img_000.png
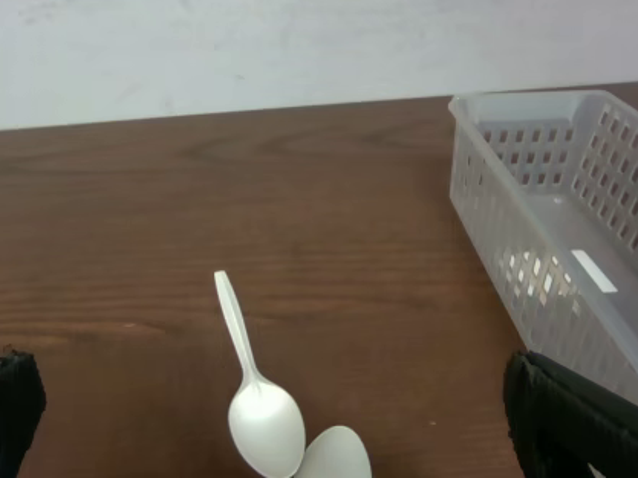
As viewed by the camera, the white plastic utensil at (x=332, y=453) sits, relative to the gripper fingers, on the right.
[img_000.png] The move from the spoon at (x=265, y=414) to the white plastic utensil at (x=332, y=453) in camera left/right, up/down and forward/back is 3 centimeters to the right, 1 centimeter down and 1 centimeter back.
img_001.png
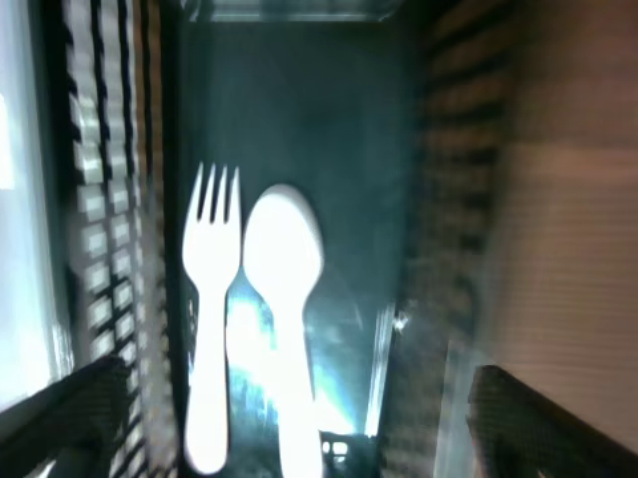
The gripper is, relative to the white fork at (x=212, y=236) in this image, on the right.
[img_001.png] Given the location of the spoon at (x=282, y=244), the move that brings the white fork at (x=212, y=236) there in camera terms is 3 centimeters to the right, 0 centimeters down and 0 centimeters forward.
